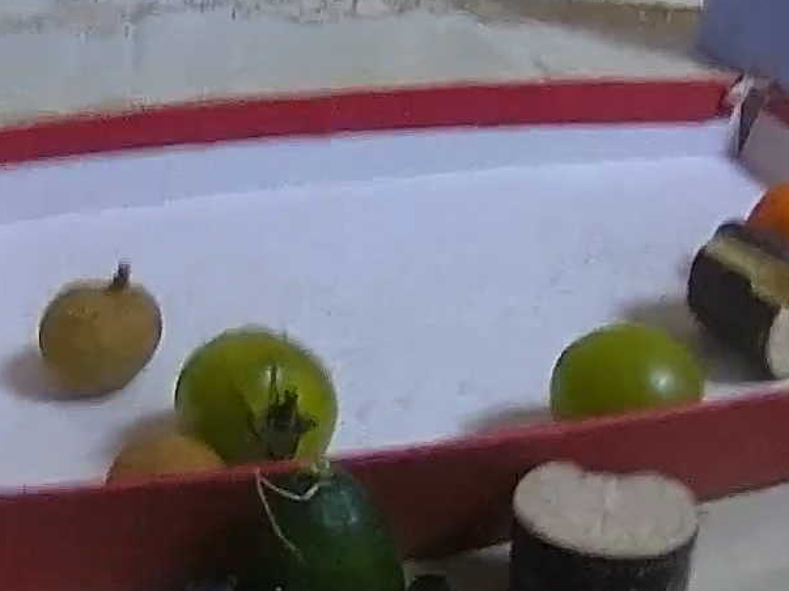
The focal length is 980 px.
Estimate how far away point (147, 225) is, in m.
0.312
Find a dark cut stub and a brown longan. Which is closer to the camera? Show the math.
Dark cut stub: at (602, 566), depth: about 15.2 cm
Brown longan: at (101, 344), depth: about 22.6 cm
Depths: 15.2 < 22.6
Closer: dark cut stub
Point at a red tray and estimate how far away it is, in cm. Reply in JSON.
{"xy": [144, 534], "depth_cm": 16.9}
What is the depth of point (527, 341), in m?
0.260
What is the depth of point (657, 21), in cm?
58.1
